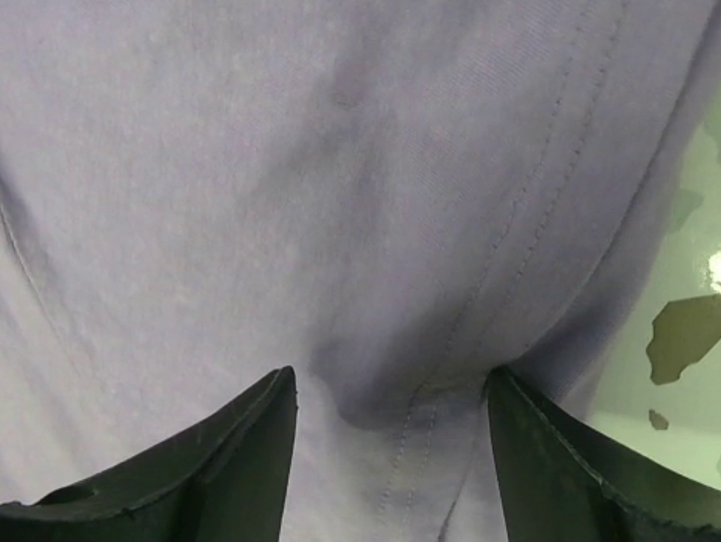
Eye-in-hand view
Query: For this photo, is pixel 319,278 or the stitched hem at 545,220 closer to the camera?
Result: The stitched hem at 545,220
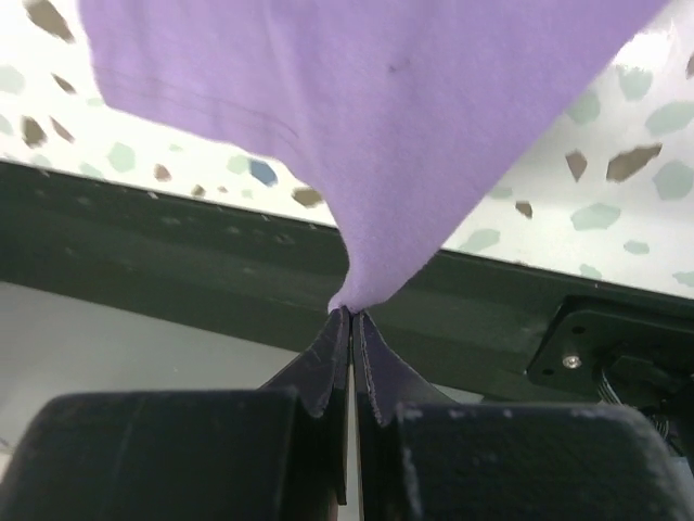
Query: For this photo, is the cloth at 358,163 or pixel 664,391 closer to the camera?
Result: The cloth at 358,163
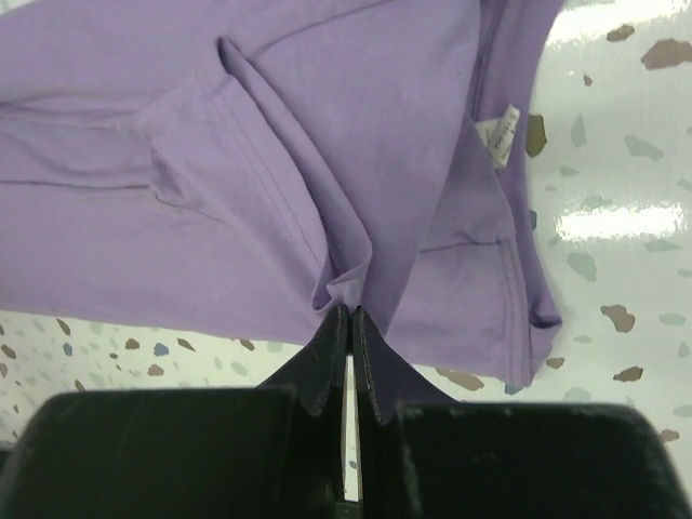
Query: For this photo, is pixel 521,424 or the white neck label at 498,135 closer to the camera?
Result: Pixel 521,424
